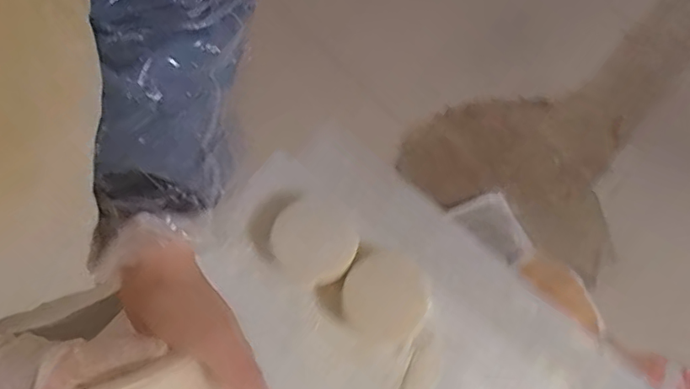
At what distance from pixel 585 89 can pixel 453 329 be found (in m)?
1.097

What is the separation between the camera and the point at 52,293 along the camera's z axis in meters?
0.326

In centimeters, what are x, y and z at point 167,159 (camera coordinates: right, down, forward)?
(-10.0, -2.0, 31.1)

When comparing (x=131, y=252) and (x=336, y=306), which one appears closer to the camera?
(x=131, y=252)

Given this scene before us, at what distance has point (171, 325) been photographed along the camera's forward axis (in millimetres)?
292

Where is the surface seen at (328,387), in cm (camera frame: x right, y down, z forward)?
(-1.3, 14.7, 41.9)

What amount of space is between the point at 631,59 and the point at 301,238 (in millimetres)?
1160

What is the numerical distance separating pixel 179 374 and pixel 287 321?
0.146 metres

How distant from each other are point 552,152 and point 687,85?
0.322 metres

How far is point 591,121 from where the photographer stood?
1.288 m

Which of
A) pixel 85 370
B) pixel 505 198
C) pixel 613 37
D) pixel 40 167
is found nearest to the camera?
pixel 40 167

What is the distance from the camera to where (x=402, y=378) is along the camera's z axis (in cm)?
42.3

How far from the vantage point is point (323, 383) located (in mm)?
419

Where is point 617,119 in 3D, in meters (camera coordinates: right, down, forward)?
(0.631, -0.173, 1.267)

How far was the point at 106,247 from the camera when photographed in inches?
12.04

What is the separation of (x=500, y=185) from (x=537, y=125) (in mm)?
187

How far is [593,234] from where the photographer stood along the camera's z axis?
1192 mm

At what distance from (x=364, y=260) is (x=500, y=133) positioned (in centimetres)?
96.1

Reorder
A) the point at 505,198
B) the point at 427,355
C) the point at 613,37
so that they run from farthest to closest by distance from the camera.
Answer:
the point at 613,37 → the point at 505,198 → the point at 427,355

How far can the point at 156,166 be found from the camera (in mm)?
309

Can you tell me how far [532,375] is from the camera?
1.374ft

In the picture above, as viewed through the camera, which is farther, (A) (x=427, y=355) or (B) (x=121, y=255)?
(A) (x=427, y=355)

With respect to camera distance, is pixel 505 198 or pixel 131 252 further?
pixel 505 198
